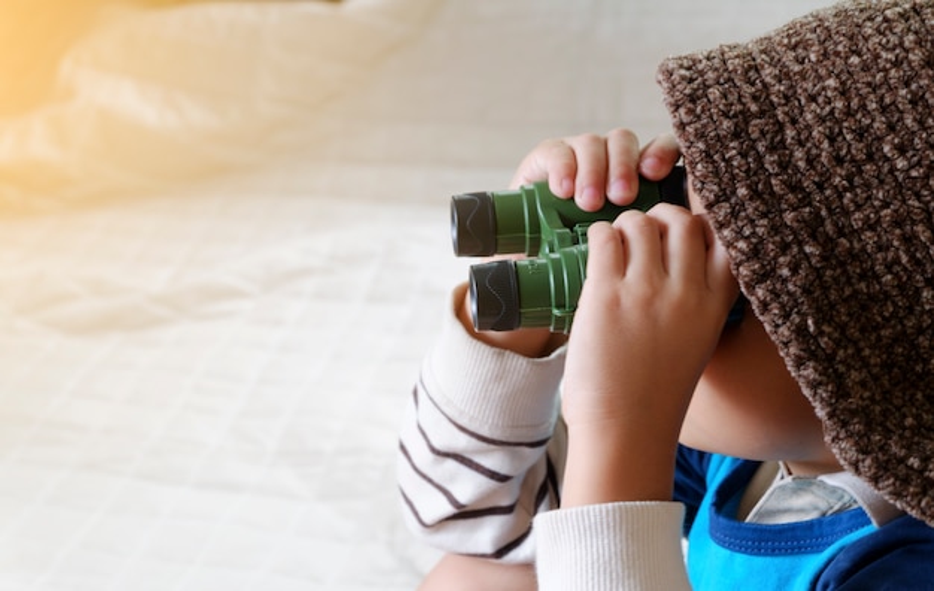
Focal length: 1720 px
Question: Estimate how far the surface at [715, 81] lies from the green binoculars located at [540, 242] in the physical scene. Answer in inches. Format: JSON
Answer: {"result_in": 4.5}

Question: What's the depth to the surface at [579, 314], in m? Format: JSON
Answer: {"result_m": 0.747}

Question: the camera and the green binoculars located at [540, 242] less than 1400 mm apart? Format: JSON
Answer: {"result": true}

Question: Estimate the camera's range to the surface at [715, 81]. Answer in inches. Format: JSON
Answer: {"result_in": 28.9}

